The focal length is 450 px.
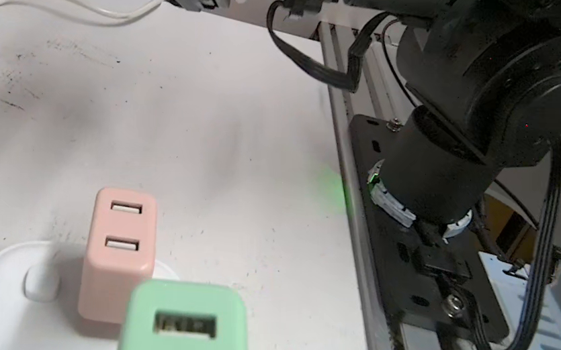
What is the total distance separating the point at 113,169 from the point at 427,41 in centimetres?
20.2

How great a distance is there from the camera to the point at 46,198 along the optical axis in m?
0.26

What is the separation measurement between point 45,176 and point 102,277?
0.15m

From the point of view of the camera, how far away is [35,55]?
14.10 inches

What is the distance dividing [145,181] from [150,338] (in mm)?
226

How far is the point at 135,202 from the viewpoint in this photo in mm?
175

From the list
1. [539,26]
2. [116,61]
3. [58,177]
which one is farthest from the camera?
[116,61]

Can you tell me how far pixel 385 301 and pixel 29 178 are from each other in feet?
0.75

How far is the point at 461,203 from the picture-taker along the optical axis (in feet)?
1.07

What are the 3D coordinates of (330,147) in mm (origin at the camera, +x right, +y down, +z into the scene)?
(36, -22, 402)

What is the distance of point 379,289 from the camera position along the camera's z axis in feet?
0.98

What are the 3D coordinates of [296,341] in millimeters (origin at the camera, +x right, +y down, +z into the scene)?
(6, 84, 251)

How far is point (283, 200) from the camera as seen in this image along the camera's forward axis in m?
0.33

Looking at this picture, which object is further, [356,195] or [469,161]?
[356,195]

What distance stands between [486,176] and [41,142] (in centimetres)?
28.6

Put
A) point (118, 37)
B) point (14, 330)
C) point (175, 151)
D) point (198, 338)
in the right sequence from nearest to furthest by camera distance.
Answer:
point (198, 338) → point (14, 330) → point (175, 151) → point (118, 37)

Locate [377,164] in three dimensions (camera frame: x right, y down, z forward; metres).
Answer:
(0.066, -0.007, 0.366)

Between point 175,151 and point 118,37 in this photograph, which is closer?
point 175,151

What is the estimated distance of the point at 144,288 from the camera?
0.09m

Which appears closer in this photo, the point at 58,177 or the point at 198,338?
the point at 198,338

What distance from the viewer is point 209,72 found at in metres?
0.43

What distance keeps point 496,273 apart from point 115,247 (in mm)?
275

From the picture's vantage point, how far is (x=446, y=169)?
31.0cm
